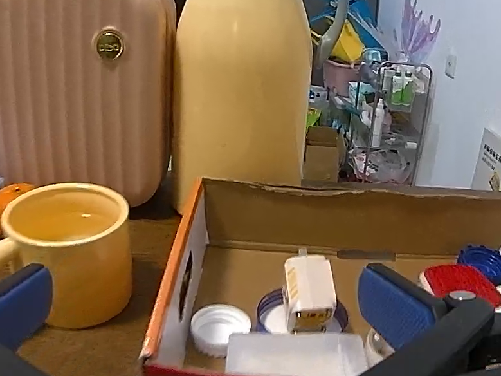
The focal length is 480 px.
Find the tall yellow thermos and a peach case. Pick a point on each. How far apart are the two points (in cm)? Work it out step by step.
Tall yellow thermos: at (244, 74), depth ≈ 43.1 cm
Peach case: at (35, 80), depth ≈ 43.4 cm
Offset in the image plane ≈ 19.7 cm
Depth offset = 43.4 - 43.1 = 0.3 cm
Straight-line distance = √(offset in the image plane² + depth offset²) = √(19.7² + 0.3²) = 19.7 cm
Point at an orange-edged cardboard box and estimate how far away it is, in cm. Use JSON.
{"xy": [363, 212], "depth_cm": 41.8}
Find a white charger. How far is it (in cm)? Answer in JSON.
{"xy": [308, 286], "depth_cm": 31.4}
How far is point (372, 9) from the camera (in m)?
2.79
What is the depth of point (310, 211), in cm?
42.2
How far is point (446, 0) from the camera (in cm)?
176.2
